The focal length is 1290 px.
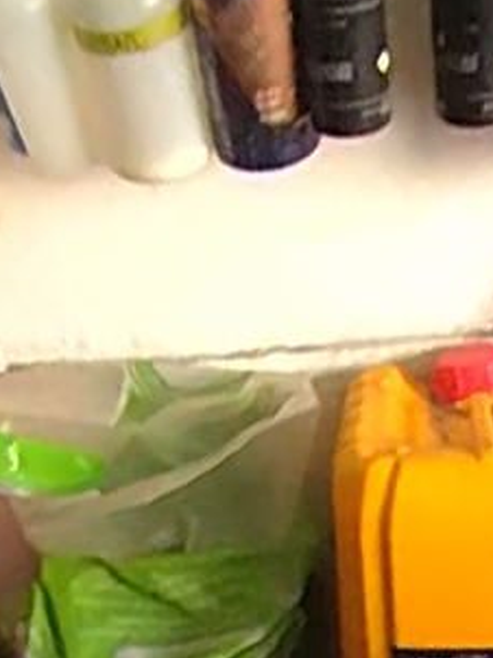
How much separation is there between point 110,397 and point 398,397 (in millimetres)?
250

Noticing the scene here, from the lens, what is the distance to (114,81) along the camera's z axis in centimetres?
95.8

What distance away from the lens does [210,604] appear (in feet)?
3.606

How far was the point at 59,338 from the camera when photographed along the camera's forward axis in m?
1.158

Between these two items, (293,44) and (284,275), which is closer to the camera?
(293,44)

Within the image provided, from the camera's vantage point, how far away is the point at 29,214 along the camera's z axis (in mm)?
1020

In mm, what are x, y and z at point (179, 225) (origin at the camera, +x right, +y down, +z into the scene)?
(-54, -83, 1060)

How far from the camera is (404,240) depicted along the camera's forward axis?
44.40 inches

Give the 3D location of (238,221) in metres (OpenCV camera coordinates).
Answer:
(-0.006, -0.086, 1.055)

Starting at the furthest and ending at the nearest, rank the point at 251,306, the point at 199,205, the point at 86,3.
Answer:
the point at 251,306 > the point at 199,205 > the point at 86,3

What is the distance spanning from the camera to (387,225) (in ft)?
3.641

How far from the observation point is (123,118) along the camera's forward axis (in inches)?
38.88

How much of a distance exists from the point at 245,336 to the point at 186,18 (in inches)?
12.95

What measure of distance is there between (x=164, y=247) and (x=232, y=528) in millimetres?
241

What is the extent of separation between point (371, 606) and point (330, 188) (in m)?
0.335

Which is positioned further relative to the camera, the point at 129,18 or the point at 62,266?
the point at 62,266

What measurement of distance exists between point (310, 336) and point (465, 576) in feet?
1.034

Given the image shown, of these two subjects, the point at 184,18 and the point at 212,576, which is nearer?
the point at 184,18

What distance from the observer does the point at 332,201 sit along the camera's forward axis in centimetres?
106.5

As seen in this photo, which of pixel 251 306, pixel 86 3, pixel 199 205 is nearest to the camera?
pixel 86 3

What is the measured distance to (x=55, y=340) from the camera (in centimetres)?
115.8

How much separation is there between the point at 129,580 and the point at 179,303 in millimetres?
242

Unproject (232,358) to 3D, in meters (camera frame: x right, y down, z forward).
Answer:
(-0.012, 0.026, 1.138)
